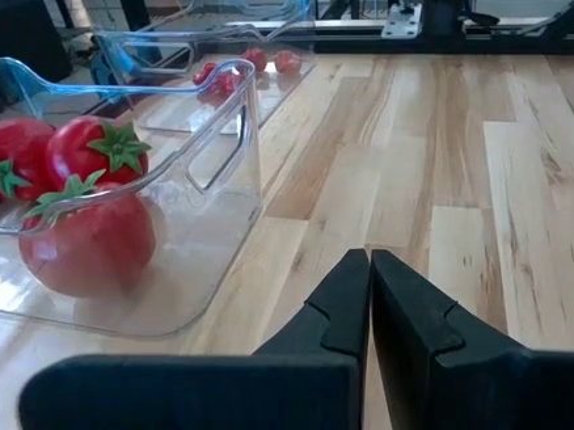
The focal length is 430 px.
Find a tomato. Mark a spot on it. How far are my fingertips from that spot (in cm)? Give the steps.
Where the fingertips would meet: pixel (372, 272), depth: about 11.0 cm
Tomato: pixel (8, 148), depth: about 31.6 cm
Ahead = object depth - fingertip depth = 31.6 - 11.0 = 20.6 cm
Right of the fingertips: about -25.4 cm
Down from the fingertips: about -5.6 cm
Straight-line distance = sqrt(ahead^2 + right^2 + down^2) = sqrt(20.6^2 + (-25.4)^2 + (-5.6)^2) = 33.2 cm
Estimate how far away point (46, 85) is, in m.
0.349
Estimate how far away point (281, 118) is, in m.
0.459
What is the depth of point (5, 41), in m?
2.837
